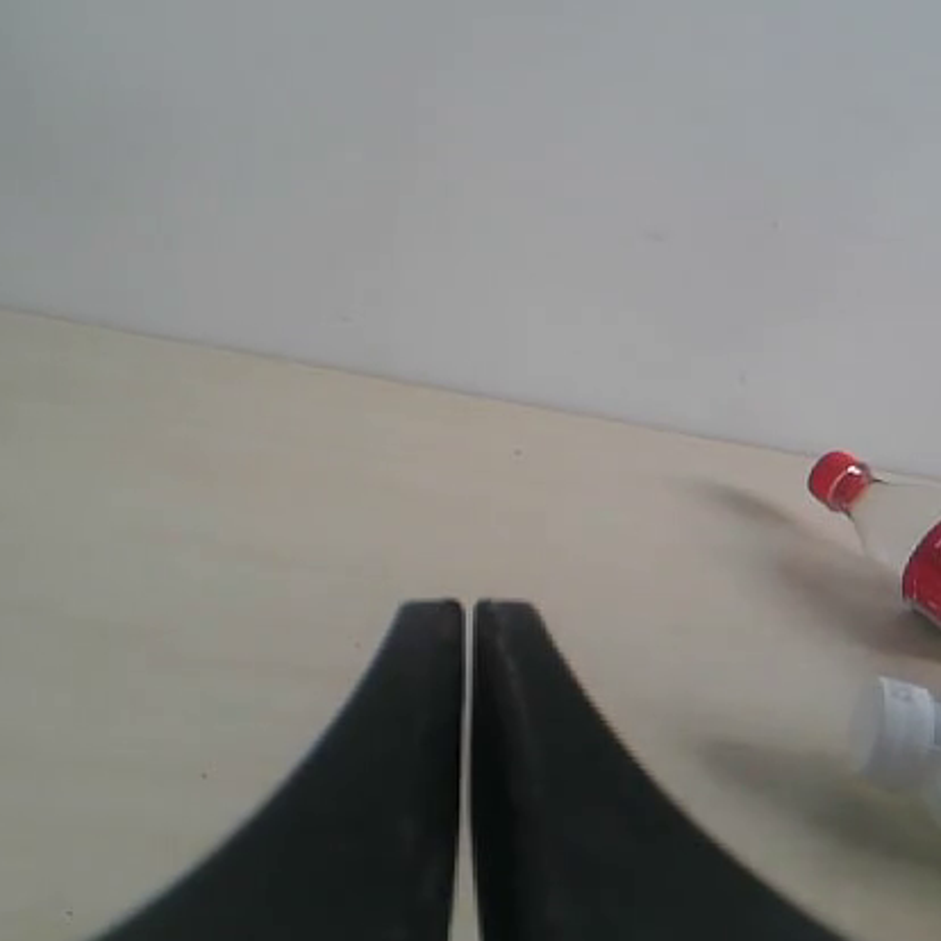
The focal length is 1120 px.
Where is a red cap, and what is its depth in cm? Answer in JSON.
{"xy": [839, 478], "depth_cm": 61.5}
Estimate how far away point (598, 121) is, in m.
0.63
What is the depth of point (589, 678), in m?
0.47
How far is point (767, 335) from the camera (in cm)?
69.3
